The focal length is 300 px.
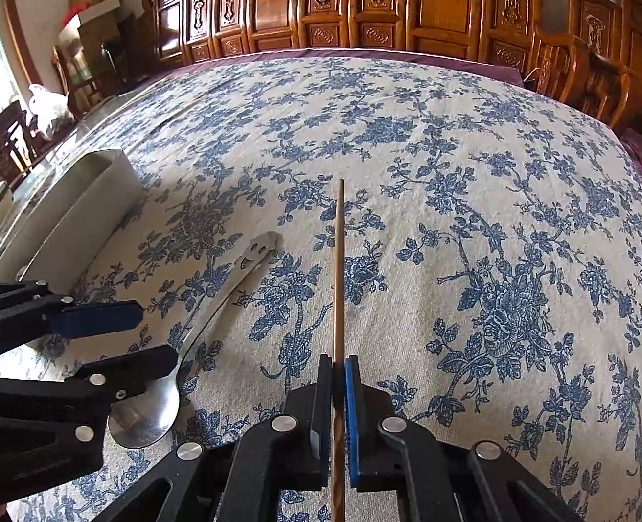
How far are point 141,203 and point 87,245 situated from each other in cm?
7.0

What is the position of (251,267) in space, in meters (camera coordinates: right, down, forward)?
(-0.044, 0.003, 0.190)

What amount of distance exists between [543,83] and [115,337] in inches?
38.31

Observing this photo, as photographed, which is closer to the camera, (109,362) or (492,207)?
(109,362)

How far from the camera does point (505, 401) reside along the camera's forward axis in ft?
0.387

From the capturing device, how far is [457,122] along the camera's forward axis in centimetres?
28.4

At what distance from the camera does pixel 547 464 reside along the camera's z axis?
0.300ft

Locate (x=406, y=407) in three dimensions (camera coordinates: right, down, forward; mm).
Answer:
(40, 68, 126)

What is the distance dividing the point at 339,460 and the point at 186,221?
209mm

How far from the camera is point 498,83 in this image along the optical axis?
373 mm

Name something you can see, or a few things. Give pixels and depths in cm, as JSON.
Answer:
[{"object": "wooden chopstick", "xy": [338, 273], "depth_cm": 15.1}]

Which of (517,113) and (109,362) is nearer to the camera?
(109,362)

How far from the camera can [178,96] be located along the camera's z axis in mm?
487

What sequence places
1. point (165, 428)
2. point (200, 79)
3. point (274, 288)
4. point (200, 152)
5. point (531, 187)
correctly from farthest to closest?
point (200, 79), point (200, 152), point (531, 187), point (274, 288), point (165, 428)

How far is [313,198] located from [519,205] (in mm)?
163

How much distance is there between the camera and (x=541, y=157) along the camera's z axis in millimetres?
237

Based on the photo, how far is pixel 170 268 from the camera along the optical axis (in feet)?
0.661

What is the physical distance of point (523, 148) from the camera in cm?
24.8
